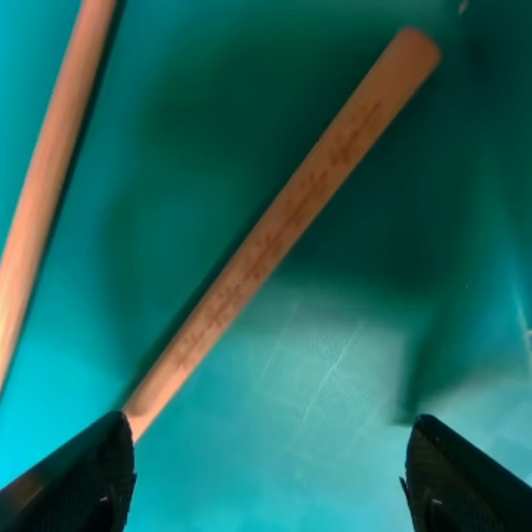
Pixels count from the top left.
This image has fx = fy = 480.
<question>From the wrist camera view, how far is the teal tray at (460, 302) from the fingertips? Tell me briefly.</question>
<answer>The gap from the gripper tips to the teal tray at (460, 302) is around 46 millimetres.</answer>
